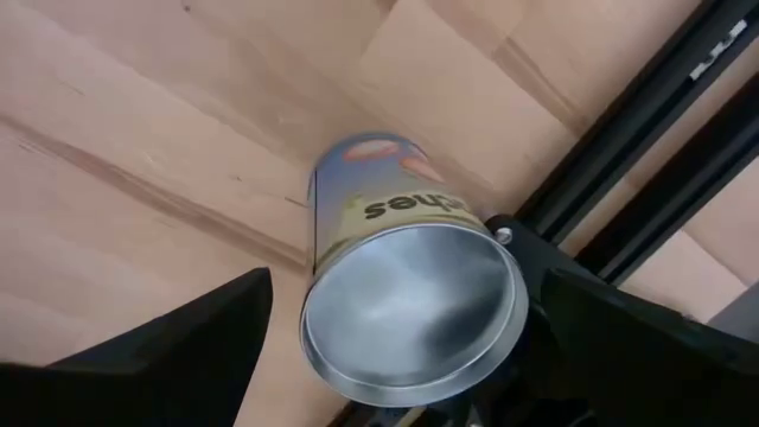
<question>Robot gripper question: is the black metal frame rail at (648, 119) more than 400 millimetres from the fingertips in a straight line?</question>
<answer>no</answer>
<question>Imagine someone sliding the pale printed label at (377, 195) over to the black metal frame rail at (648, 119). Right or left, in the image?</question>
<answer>right</answer>
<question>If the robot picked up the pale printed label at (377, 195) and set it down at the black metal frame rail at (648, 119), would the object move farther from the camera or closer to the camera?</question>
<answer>farther</answer>
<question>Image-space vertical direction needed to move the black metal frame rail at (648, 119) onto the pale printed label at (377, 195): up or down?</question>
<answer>down</answer>
